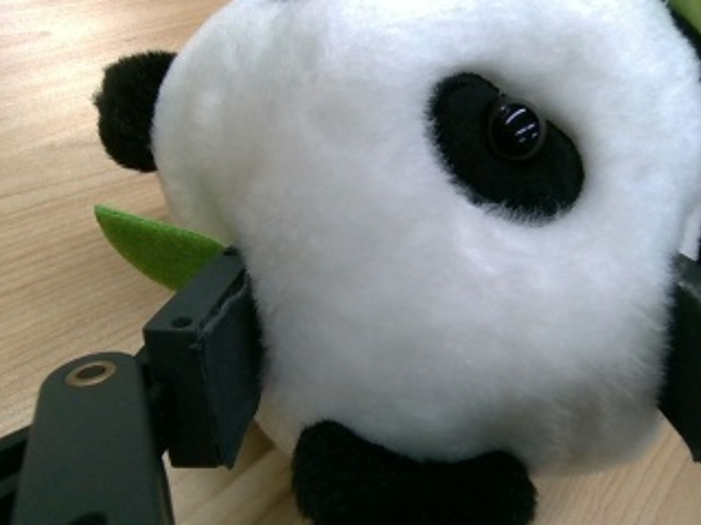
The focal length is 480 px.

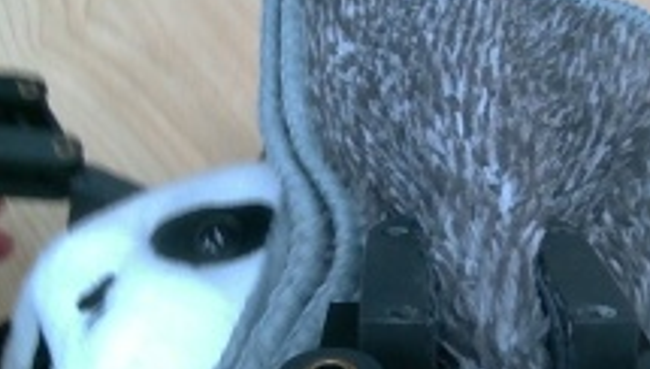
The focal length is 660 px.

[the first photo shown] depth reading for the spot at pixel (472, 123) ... 7.7 centimetres
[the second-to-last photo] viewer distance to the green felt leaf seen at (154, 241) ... 10.7 centimetres
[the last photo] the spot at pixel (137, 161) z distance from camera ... 28.8 centimetres
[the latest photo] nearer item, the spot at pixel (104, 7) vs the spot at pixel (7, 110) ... the spot at pixel (7, 110)
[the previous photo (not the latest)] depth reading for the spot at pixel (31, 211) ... 15.4 centimetres
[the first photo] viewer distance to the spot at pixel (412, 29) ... 8.4 centimetres
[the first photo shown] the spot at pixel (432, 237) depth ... 8.0 centimetres
